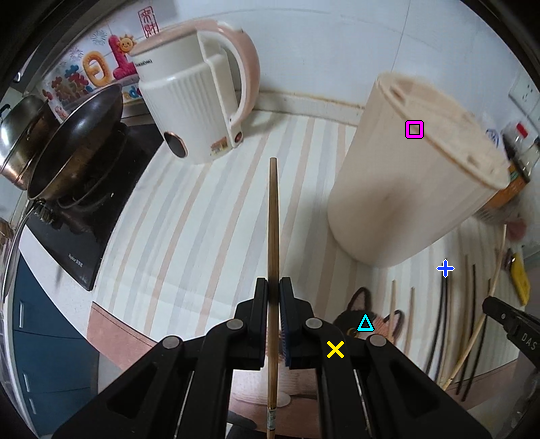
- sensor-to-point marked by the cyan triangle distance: 23.7 cm.
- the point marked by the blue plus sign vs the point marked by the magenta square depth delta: 16.2 cm.
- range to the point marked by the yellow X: 6.2 cm.
